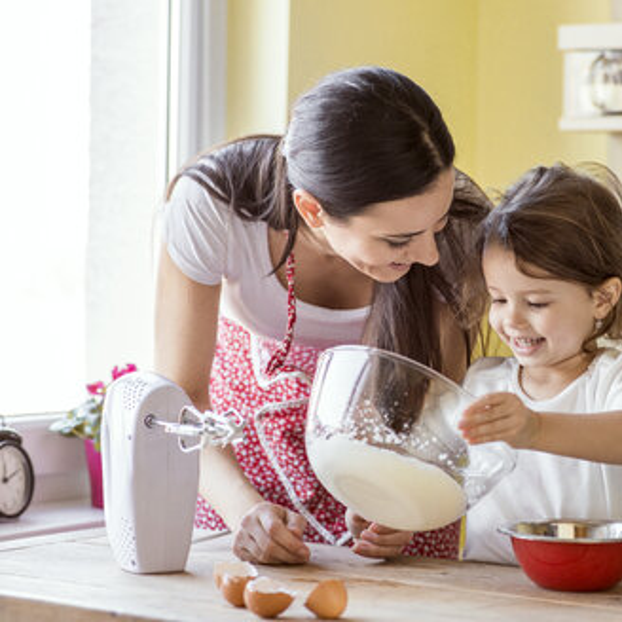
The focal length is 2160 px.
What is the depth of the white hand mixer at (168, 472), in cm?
204.7
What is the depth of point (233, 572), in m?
1.944
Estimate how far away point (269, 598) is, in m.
1.875
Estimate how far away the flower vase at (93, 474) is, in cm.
284.1
